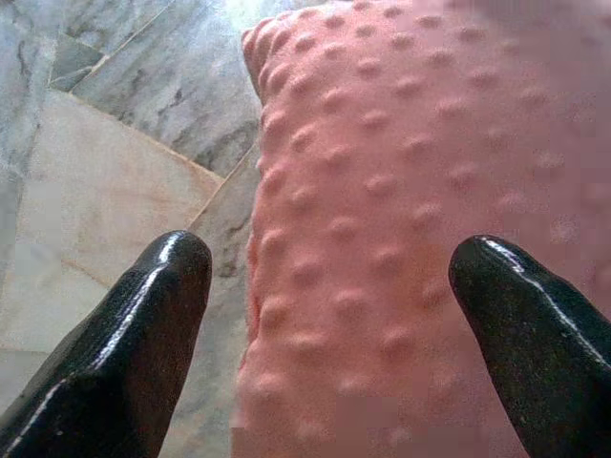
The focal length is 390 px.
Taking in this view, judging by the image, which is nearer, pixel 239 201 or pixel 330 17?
pixel 330 17

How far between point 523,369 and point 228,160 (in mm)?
551

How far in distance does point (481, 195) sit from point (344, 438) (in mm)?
87

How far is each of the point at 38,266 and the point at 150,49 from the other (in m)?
0.412

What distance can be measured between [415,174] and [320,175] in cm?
3.3

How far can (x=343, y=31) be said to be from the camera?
172 mm

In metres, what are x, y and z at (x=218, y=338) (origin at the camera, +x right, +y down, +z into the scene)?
(-0.112, 0.140, 0.478)

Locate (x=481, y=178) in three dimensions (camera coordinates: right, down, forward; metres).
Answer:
(0.057, -0.015, 0.129)

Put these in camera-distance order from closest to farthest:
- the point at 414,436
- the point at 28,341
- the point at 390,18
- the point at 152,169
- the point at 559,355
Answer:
the point at 559,355, the point at 414,436, the point at 390,18, the point at 28,341, the point at 152,169

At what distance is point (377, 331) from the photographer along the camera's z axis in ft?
0.387

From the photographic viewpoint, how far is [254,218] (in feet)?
0.524

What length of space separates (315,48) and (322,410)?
0.143 m

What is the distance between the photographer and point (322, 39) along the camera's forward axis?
0.172 metres

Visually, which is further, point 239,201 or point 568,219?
point 239,201

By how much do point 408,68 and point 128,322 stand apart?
0.137 meters

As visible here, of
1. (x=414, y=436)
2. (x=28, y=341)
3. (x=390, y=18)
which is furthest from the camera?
(x=28, y=341)

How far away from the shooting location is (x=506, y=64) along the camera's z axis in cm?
14.8

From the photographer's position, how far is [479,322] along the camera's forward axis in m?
0.088

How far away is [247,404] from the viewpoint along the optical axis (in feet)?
0.412

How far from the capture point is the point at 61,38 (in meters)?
0.692

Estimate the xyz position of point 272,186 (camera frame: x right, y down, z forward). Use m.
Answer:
(-0.014, -0.015, 0.152)

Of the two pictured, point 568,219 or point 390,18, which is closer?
point 568,219

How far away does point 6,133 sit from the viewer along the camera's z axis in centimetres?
60.3
